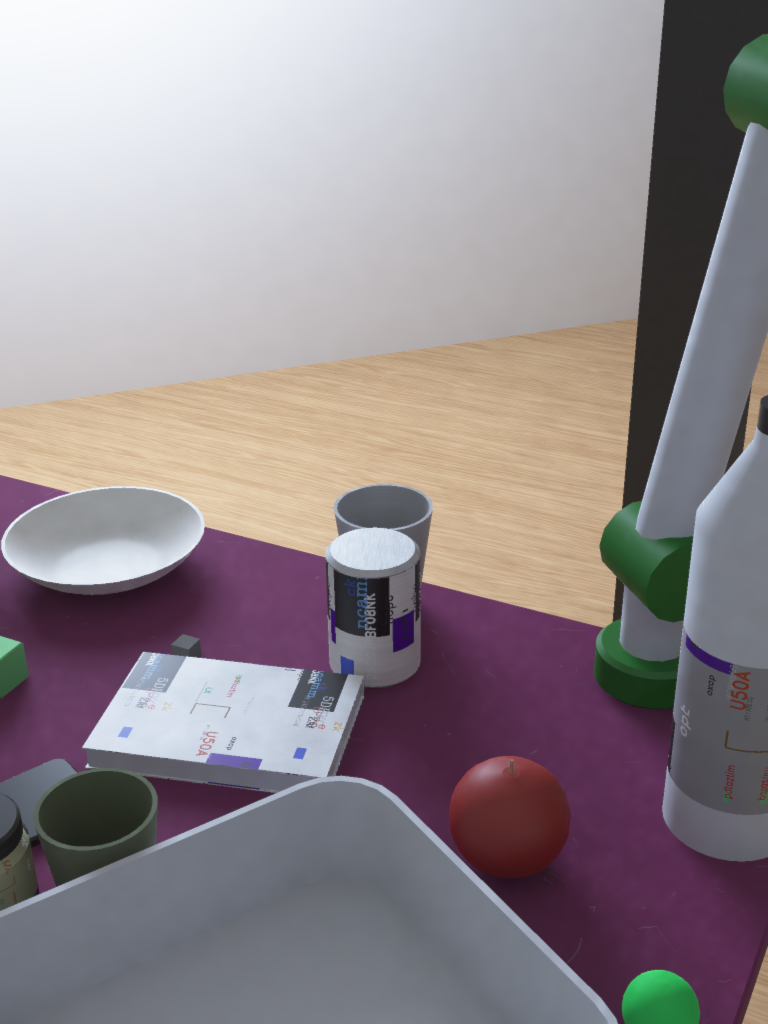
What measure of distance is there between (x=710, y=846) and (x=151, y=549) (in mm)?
598

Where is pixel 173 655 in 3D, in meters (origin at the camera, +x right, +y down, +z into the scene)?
(-0.169, 0.115, 1.056)

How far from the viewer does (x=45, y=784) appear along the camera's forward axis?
936mm

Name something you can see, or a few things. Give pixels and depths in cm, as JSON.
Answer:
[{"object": "can", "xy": [374, 606], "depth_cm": 100.3}, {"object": "cube", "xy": [186, 646], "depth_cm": 107.1}]

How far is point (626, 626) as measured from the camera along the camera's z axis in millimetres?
1017

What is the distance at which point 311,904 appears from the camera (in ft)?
2.749

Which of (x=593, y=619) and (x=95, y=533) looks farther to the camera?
(x=593, y=619)

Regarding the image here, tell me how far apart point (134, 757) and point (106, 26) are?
290.8cm

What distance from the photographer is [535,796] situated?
82.9 centimetres

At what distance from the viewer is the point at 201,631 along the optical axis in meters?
1.121

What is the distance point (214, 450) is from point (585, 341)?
134.0cm

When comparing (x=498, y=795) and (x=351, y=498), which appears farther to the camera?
(x=351, y=498)

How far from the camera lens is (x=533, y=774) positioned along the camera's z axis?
84.2 centimetres

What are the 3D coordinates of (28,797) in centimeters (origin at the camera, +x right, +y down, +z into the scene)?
(-25.0, 20.1, 92.4)

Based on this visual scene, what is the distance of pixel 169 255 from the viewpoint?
3747 millimetres

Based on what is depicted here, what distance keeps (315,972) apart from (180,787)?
0.665 ft

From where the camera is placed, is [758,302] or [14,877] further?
[758,302]

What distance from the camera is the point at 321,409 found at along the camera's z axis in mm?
3750
